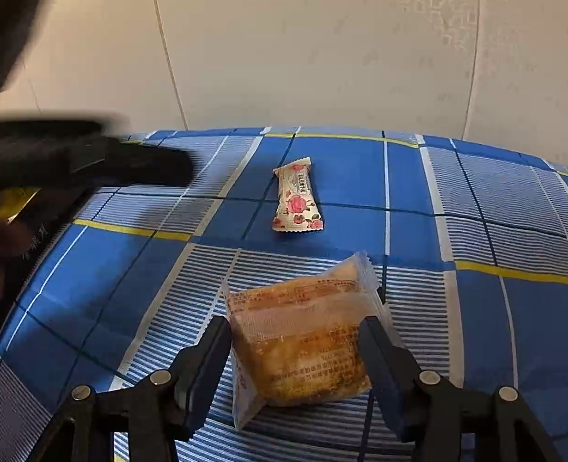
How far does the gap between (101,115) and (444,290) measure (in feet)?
1.798

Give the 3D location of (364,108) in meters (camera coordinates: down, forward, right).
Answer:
(-0.152, 0.317, 0.098)

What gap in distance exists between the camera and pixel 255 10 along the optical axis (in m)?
0.258

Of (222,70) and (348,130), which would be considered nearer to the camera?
(348,130)

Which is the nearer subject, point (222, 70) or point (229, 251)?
point (229, 251)

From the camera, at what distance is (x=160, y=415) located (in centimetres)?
5.6

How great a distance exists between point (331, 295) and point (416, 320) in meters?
0.052

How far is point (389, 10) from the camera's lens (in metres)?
0.225

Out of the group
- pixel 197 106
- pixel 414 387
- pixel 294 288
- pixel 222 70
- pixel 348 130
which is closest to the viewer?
pixel 414 387

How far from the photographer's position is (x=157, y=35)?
0.963ft

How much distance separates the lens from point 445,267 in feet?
0.503

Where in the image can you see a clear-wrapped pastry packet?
[301,335]

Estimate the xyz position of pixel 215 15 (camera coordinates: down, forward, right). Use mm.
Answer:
(-266, 268, -86)

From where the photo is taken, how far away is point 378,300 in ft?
0.425

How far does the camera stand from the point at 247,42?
0.289m

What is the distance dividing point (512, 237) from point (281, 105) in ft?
0.982

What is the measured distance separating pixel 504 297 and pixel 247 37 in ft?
1.186

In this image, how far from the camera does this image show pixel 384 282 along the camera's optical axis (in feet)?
0.503
